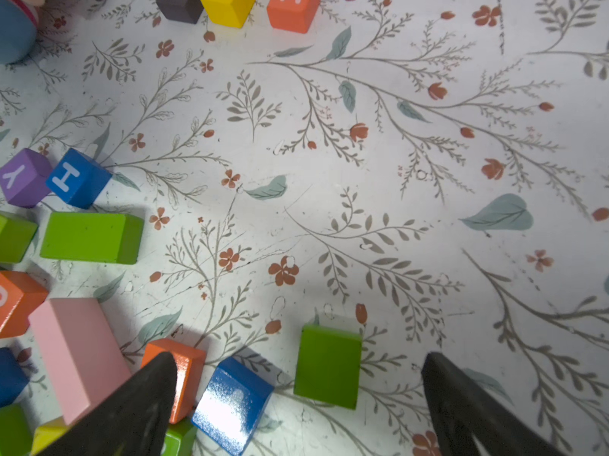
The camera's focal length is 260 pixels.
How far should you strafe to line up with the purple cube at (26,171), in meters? Close to 0.201 meters to the left.
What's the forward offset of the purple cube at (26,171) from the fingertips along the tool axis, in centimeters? Roughly 11.8 centimeters.
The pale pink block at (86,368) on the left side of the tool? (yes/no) yes
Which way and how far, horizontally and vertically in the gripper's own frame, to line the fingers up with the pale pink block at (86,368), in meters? Move the gripper 0.112 meters to the left and 0.034 meters down.
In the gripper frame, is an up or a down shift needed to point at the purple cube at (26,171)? To aim directly at the purple cube at (26,171), the end effector must shift, in its own frame, up.
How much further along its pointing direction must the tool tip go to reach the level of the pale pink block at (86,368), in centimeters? The pale pink block at (86,368): 2.5 centimeters.
